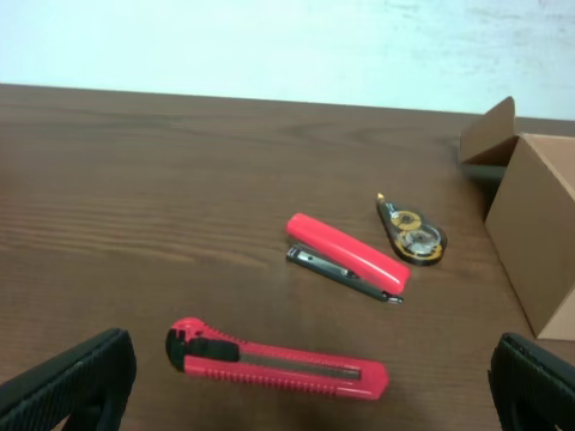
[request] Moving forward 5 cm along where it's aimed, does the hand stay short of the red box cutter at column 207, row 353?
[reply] Yes
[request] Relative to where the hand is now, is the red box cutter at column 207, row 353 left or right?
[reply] Looks like left.
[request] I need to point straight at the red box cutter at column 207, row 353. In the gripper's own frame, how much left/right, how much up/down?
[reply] Shift 6.5 cm left and 11.5 cm down.
